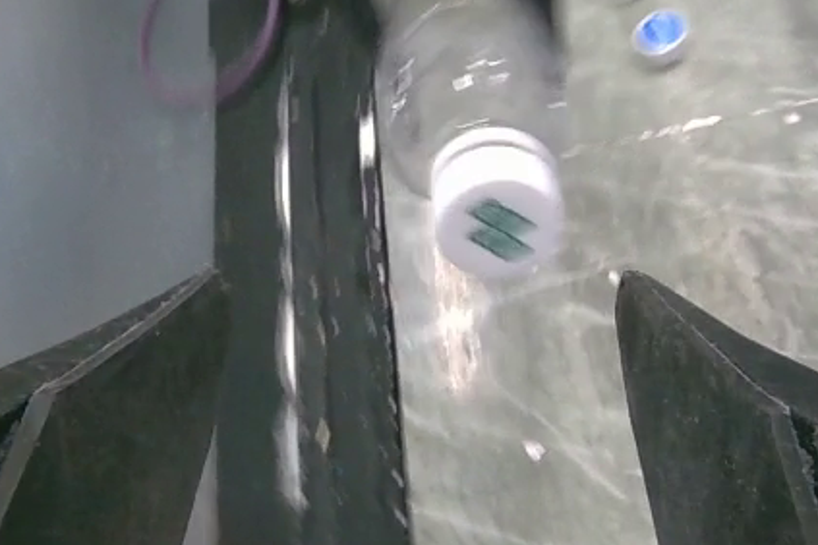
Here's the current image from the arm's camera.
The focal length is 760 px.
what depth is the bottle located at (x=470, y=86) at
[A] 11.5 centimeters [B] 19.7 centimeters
[B] 19.7 centimeters
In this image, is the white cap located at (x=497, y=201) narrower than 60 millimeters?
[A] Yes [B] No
[A] Yes
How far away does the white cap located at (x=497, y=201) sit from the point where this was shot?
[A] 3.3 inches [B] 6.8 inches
[B] 6.8 inches
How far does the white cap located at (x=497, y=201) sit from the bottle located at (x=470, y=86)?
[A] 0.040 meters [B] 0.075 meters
[A] 0.040 meters
